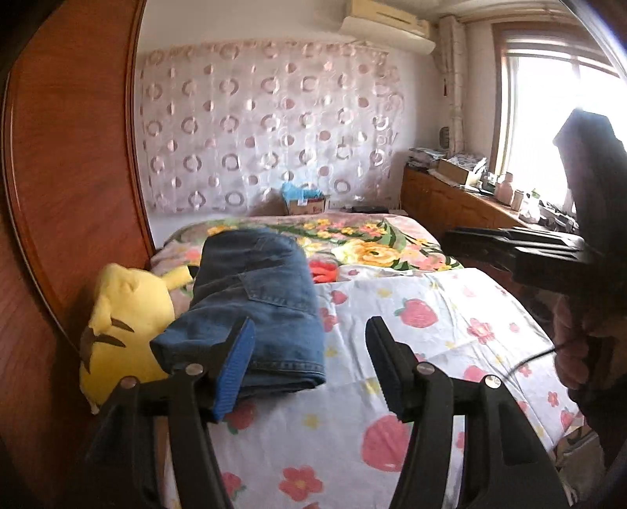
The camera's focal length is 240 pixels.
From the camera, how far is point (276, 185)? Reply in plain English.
Estimated at 6.4 feet.

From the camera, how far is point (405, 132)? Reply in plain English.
Estimated at 6.2 feet.

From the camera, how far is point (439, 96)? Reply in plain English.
Estimated at 5.7 feet.

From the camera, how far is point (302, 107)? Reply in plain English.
Estimated at 5.4 feet.

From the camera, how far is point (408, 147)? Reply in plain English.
Estimated at 6.5 feet.

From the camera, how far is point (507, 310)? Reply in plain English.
Estimated at 1.3 feet.

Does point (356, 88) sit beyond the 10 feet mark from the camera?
nope

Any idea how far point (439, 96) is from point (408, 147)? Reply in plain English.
About 2.3 feet apart.

